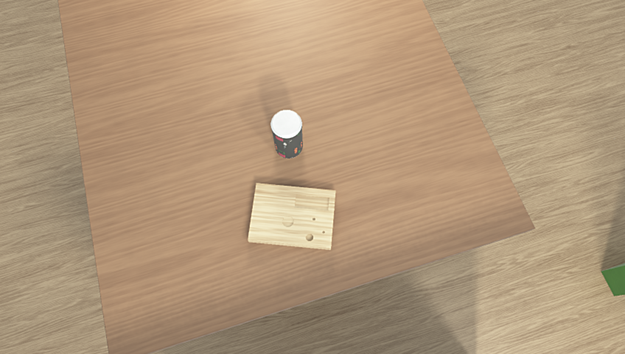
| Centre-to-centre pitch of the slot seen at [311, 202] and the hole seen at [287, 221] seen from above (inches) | 2.7 |
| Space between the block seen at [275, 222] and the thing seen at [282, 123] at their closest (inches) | 2.9 |
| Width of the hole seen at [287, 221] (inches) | 1.0 |
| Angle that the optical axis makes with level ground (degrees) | 70 |
